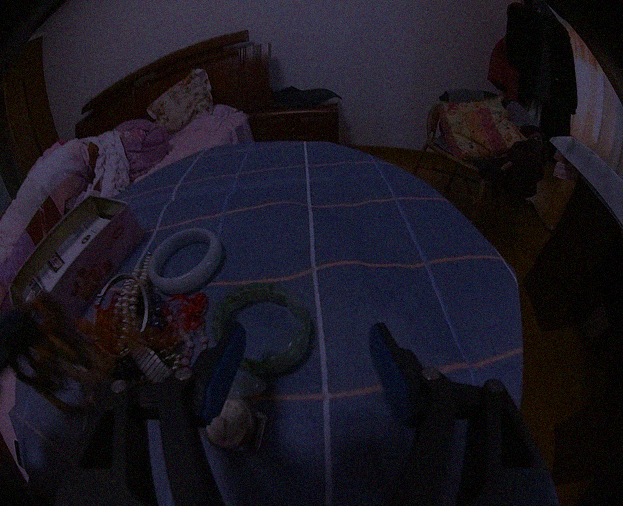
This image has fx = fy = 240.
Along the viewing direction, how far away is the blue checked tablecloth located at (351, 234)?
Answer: 20.1 centimeters
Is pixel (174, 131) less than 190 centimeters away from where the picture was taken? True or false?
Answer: true
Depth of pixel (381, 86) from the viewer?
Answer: 128.9 centimeters
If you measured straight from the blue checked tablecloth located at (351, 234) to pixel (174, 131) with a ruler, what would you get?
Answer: 142.6 centimeters
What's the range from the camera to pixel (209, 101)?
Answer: 110.5 centimeters
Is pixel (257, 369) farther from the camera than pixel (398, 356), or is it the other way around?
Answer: pixel (257, 369)
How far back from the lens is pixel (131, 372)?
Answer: 12.0 centimeters
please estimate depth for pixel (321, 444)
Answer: 10.1 centimeters
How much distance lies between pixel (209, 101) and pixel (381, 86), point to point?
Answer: 118.4 centimeters
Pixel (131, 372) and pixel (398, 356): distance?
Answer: 16.4 centimeters
